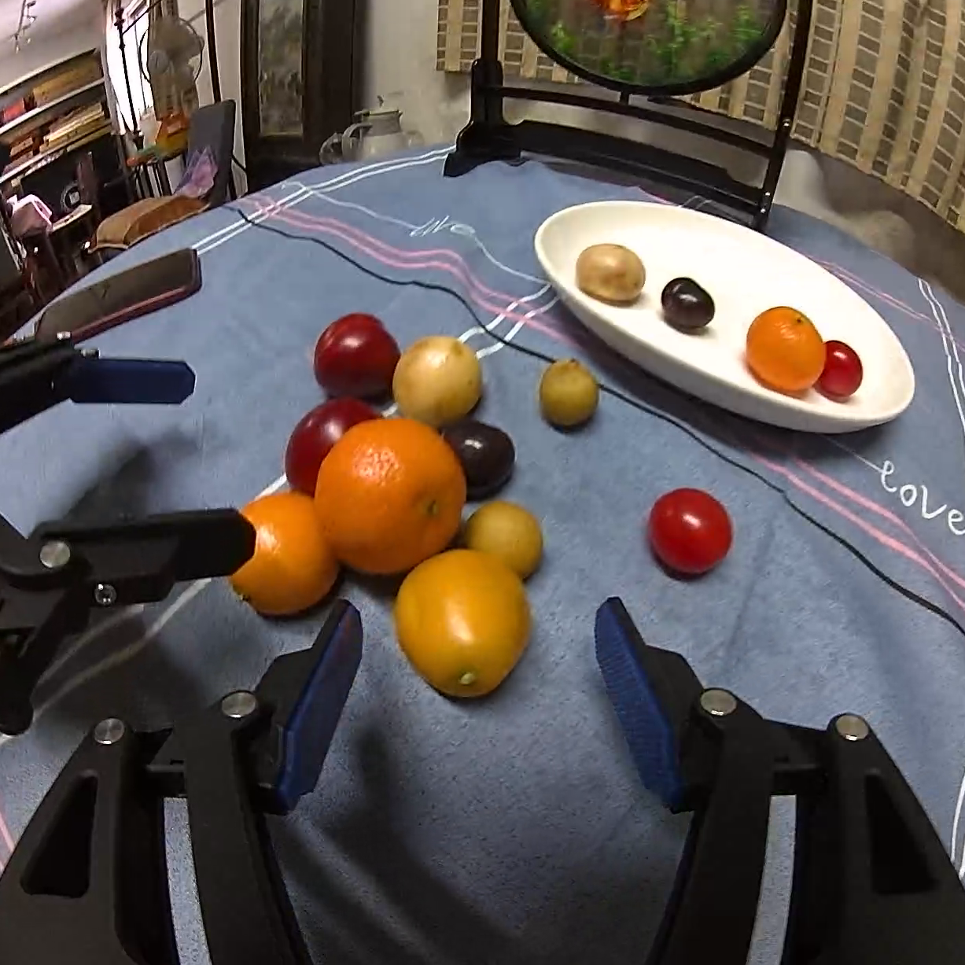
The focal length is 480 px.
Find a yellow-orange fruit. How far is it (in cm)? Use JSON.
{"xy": [462, 620], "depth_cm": 11.5}
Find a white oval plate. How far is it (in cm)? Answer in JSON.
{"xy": [723, 233], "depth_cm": 31.4}
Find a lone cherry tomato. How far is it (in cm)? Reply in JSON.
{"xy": [690, 531], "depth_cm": 14.8}
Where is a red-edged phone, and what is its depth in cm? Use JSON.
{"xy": [125, 290], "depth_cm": 28.5}
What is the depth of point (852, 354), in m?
0.198
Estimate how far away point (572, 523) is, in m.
0.173
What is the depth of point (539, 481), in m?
0.186
